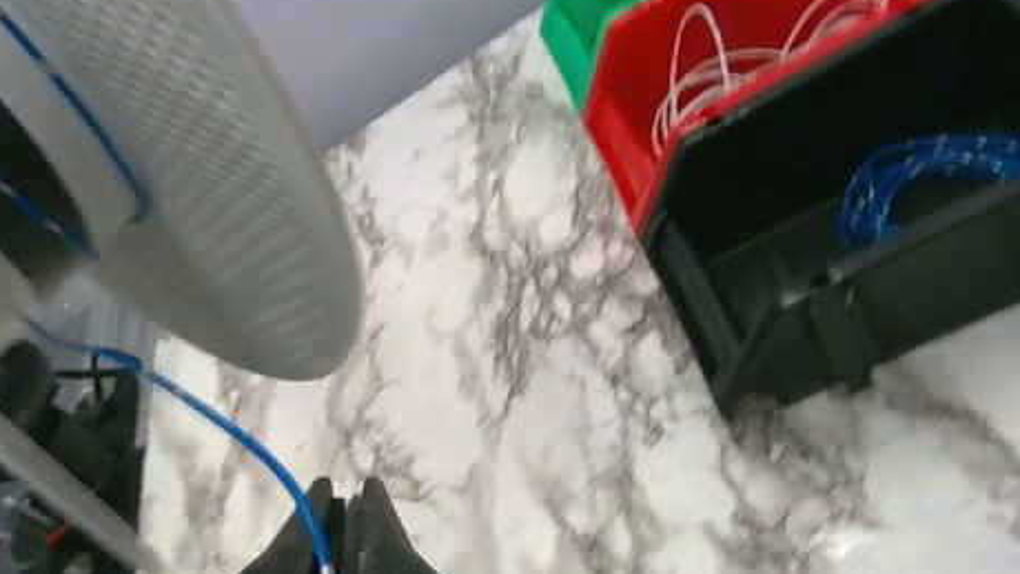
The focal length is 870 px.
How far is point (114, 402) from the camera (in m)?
0.720
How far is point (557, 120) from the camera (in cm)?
60.2
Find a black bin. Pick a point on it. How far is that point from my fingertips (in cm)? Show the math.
Where the fingertips would meet: at (356, 495), depth ≈ 14.9 cm
Black bin: at (790, 318), depth ≈ 33.3 cm
Forward = object depth − fingertip depth = 33.3 − 14.9 = 18.4 cm
Right of the fingertips ≈ 16.0 cm
Down from the fingertips ≈ -4.4 cm
Distance = √(forward² + right² + down²) = √(18.4² + 16.0² + (-4.4)²) = 24.8 cm
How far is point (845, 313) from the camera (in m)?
0.332
